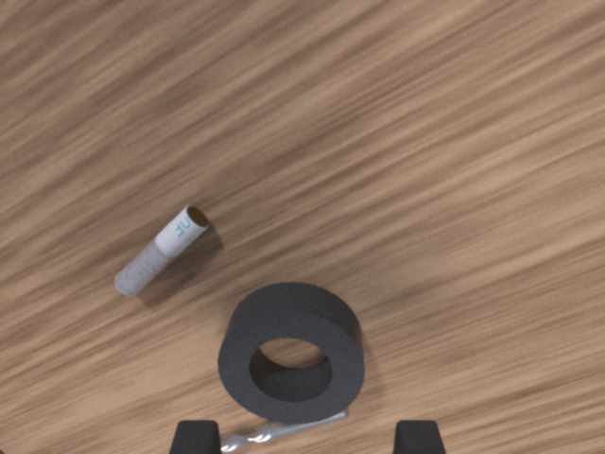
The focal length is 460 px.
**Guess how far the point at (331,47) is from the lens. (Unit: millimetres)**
Its depth is about 140mm.

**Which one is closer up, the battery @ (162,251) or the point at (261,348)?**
The battery @ (162,251) sits closer.

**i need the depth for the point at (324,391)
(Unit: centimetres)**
17.7cm.

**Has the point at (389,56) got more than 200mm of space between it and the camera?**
no

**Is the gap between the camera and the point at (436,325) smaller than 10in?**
yes

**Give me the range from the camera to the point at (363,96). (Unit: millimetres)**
Close to 146mm.

